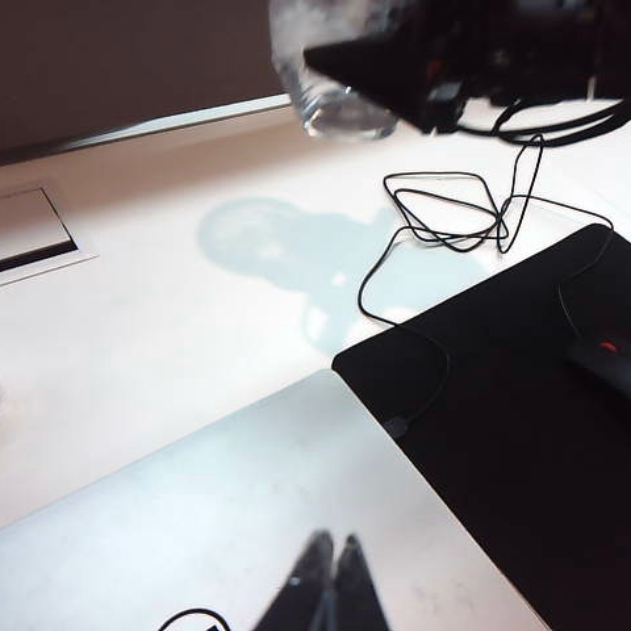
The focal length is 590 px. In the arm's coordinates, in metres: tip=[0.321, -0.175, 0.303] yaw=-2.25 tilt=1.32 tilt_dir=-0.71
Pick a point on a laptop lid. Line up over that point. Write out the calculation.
Laptop lid: at (162, 527)
Going straight down, the gripper lands: below the image
Error right in the image ≈ -0.099 m
Error up in the image ≈ 0.123 m
Image right, in the arm's axes = (cos(yaw), sin(yaw)) = (cos(-2.25), sin(-2.25)) = (-0.628, -0.778)
Image up, in the arm's axes = (-sin(yaw), cos(yaw)) = (0.778, -0.628)
Move = error right * image right + error up * image up = -0.099 * (-0.628, -0.778) + 0.123 * (0.778, -0.628) = (0.158, 0.000) m
Goal = tip + move = (0.321, -0.175) + (0.158, 0.000) = (0.479, -0.175) m
Distance to move = sqrt(0.158^2 + 0.000^2) = 0.158 m
Lined up before the move (within 0.02 m)? 0.158 >= 0.02, so no
